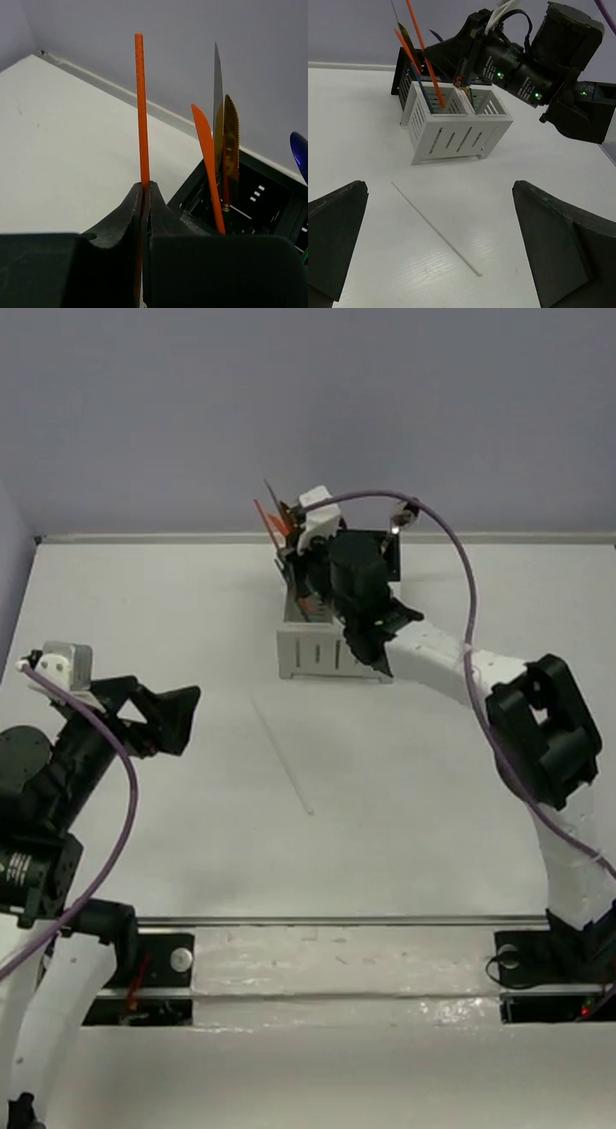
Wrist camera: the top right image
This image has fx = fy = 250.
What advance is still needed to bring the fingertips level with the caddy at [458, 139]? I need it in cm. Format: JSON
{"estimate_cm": 25.8}
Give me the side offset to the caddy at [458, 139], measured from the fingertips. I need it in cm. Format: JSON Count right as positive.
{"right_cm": 2.4}
